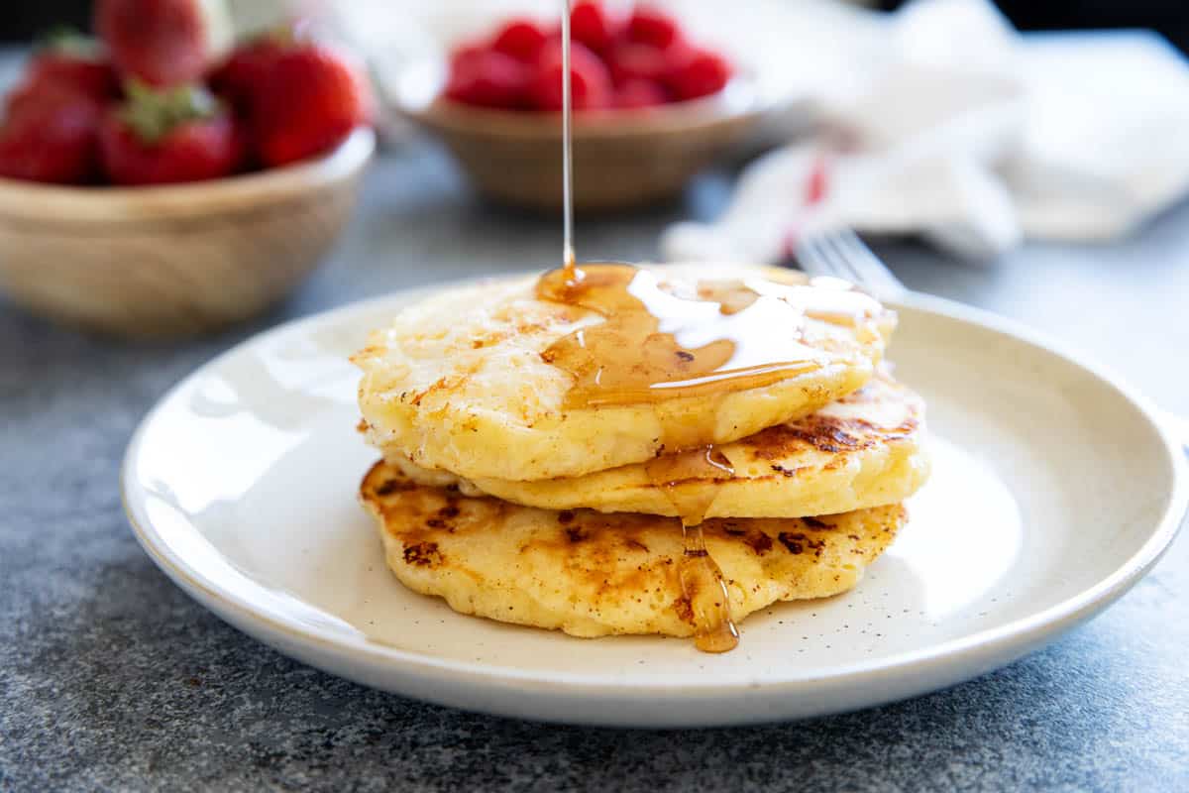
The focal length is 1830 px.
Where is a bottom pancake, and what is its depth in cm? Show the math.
Pixel: (607, 558)
Endpoints: (384, 548), (864, 567)
Size in the image = √((864 − 384)² + (567 − 548)²) = 480 px
Real size ≈ 9.4 cm
Depth = focal length × real size ÷ size in the image = 1830 × 9.4 ÷ 480 = 35.8 cm
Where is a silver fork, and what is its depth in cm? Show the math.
Pixel: (848, 263)
Endpoints: (799, 239), (908, 291)
Size in the image = √((908 − 799)² + (291 − 239)²) = 121 px
Real size ≈ 3.5 cm
Depth = focal length × real size ÷ size in the image = 1830 × 3.5 ÷ 121 = 52.9 cm
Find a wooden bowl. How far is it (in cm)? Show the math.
Pixel: (596, 144)
Endpoints: (397, 108), (743, 137)
Size in the image = √((743 − 397)² + (137 − 108)²) = 347 px
Real size ≈ 11.3 cm
Depth = focal length × real size ÷ size in the image = 1830 × 11.3 ÷ 347 = 59.6 cm
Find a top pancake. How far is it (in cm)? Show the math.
Pixel: (518, 398)
Endpoints: (362, 394), (870, 370)
Size in the image = √((870 − 362)² + (394 − 370)²) = 509 px
Real size ≈ 10.0 cm
Depth = focal length × real size ÷ size in the image = 1830 × 10.0 ÷ 509 = 36.0 cm
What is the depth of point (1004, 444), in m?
0.42
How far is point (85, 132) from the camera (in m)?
0.51
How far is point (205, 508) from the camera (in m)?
0.38
